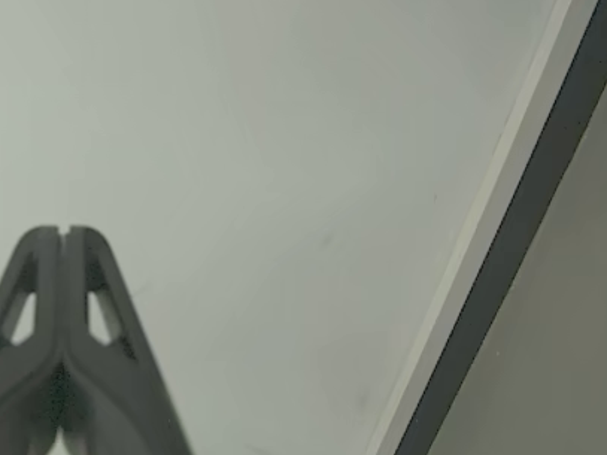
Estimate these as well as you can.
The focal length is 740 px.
**Question:** Tell me how far into the scene the surface at (x=246, y=105) sits, measured from the camera. Report lengths in millimetres.
**Answer:** 597

**Question:** Tell me how far into the scene the surface at (x=333, y=430) sits, measured from the camera. Report lengths in millimetres.
**Answer:** 838

**Question:** Tell me how far into the scene the surface at (x=11, y=79) sits, measured from the camera. Report lengths in millimetres.
**Answer:** 514

**Question:** Tell me how far into the scene the surface at (x=463, y=264) sits, measured from the camera. Report lengths in millimetres.
**Answer:** 754

**Question:** Tell me how far into the scene the surface at (x=57, y=69) sits, measured from the camera. Report lengths in millimetres.
**Answer:** 524

